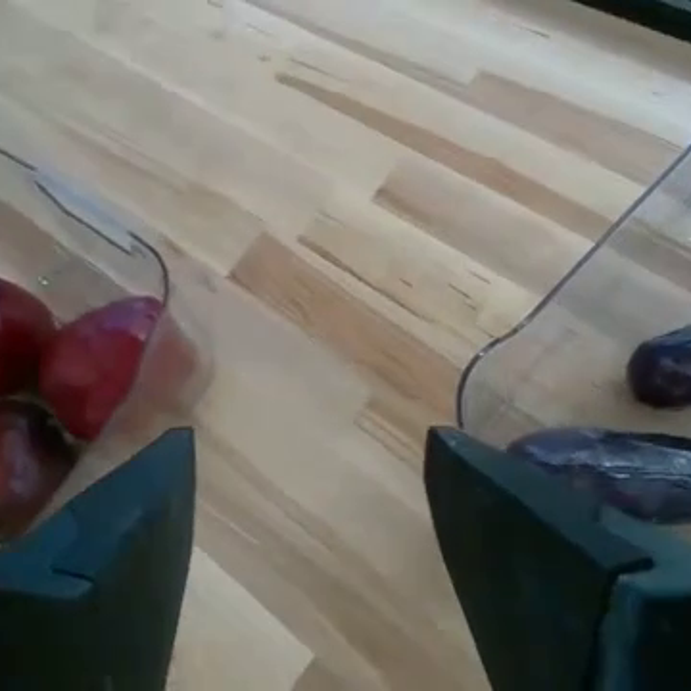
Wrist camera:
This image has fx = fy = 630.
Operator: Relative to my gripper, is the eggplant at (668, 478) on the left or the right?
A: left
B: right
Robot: B
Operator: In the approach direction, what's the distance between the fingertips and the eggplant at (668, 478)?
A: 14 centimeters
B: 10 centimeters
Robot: A
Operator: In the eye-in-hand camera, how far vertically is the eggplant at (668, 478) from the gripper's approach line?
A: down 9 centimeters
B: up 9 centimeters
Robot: A
